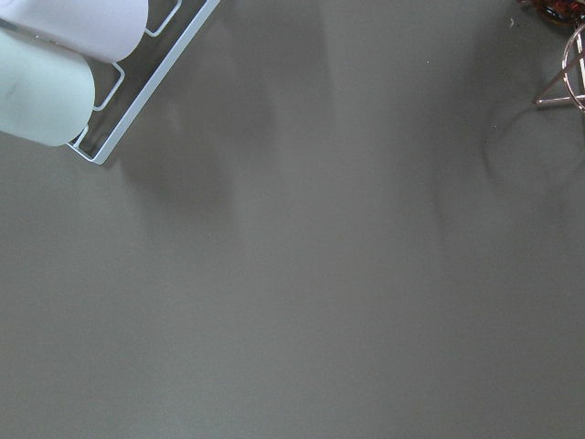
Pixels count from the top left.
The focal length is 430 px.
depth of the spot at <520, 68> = 35.5 cm
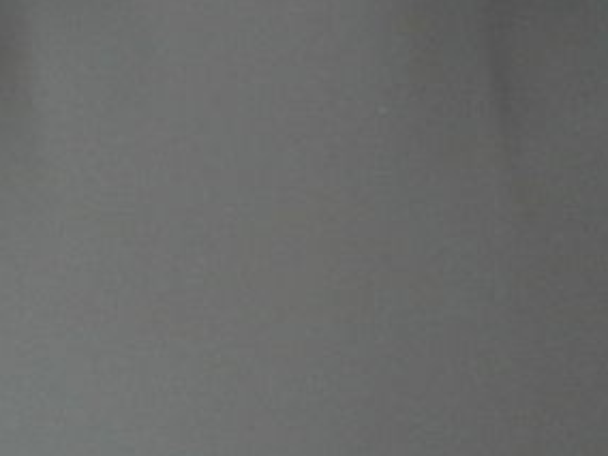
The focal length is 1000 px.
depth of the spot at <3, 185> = 37.6 cm
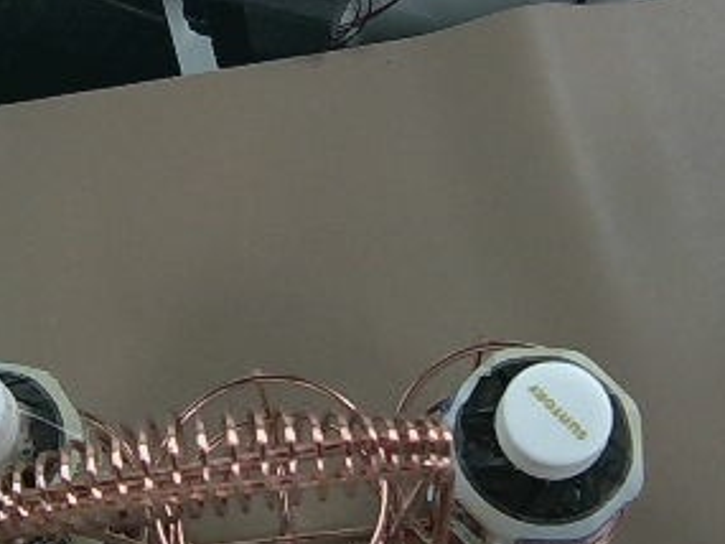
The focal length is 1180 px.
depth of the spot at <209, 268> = 58.0 cm
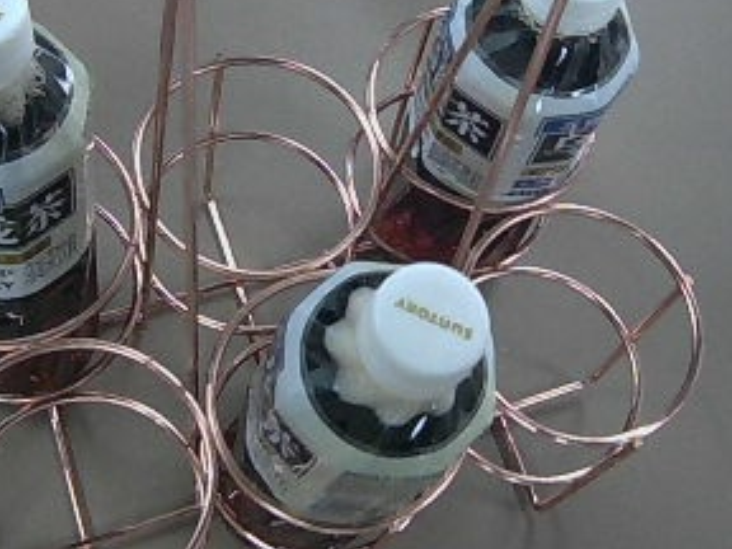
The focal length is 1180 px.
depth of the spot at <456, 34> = 36.9 cm
